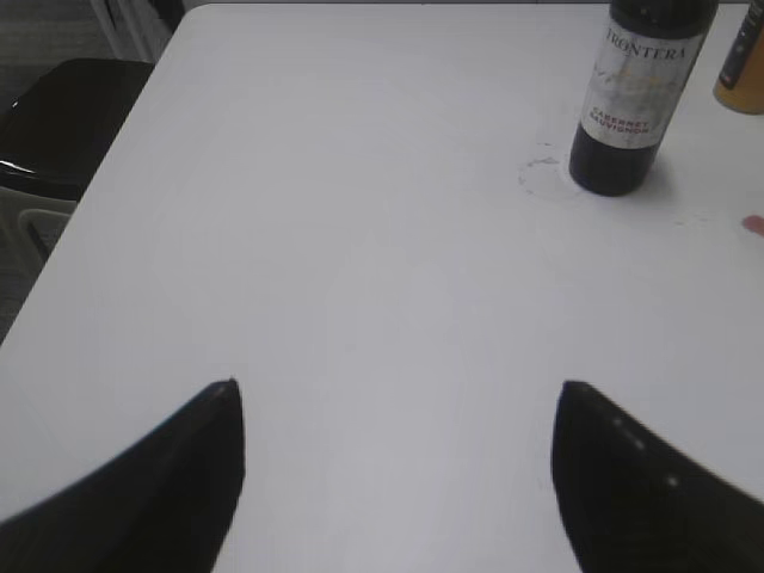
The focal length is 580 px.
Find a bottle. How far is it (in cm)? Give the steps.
Location: (653, 36)
Opposite edges: (595, 71), (675, 104)
Apparent size = sqrt((675 - 595)^2 + (104 - 71)^2) = 87 px
True size ≈ 5.9 cm
Depth = focal length * true size / apparent size = 580 * 5.9 / 87 = 39.3 cm
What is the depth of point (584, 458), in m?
0.102
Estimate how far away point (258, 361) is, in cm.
38.7
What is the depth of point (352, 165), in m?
0.502
